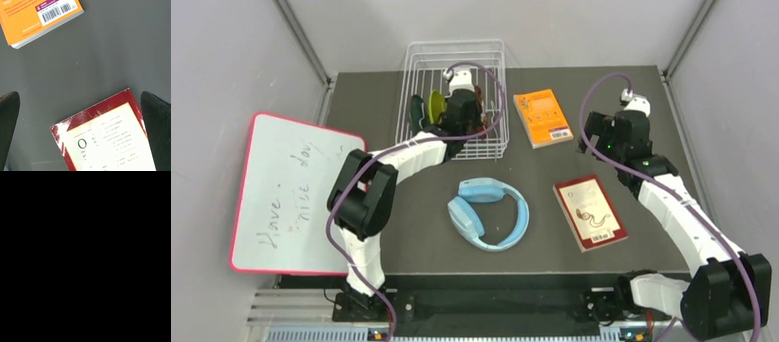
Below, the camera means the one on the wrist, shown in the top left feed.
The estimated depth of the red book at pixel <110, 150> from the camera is two hundred seventy-eight millimetres.
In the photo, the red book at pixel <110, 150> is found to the right of the gripper.
